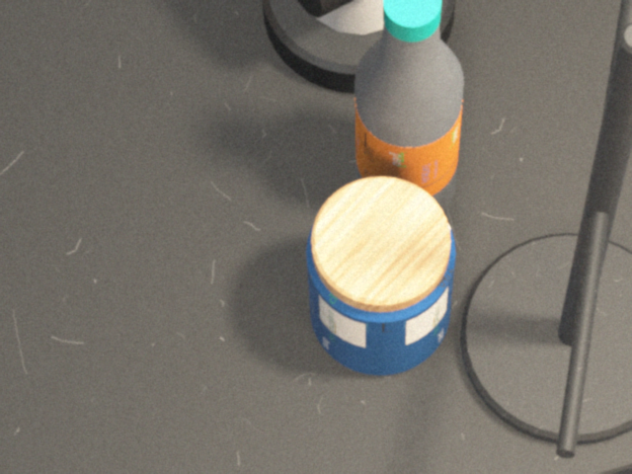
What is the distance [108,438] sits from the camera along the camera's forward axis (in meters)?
1.39

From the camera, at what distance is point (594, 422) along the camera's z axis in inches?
54.09

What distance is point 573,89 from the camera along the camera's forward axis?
1471mm

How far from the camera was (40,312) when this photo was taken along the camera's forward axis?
1.42 metres

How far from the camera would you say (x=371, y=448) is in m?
1.39

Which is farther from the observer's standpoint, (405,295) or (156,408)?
(156,408)

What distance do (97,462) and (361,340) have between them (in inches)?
6.83

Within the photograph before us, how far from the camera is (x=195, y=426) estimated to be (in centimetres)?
139.3

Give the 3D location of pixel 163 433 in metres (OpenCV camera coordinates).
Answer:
(-0.089, 0.114, 1.391)

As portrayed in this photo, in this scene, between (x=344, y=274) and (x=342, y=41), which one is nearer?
(x=344, y=274)

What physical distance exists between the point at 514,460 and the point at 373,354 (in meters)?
0.10

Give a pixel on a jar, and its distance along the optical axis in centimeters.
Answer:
[380, 276], 130.3 centimeters

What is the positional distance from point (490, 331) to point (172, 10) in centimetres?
29.2

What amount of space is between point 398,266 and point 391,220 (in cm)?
2.7

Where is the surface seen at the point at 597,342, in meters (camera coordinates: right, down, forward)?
(0.164, 0.061, 1.392)

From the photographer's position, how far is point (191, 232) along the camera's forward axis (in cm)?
143.9

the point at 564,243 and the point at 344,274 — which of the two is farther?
the point at 564,243

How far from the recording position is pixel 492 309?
4.598 ft
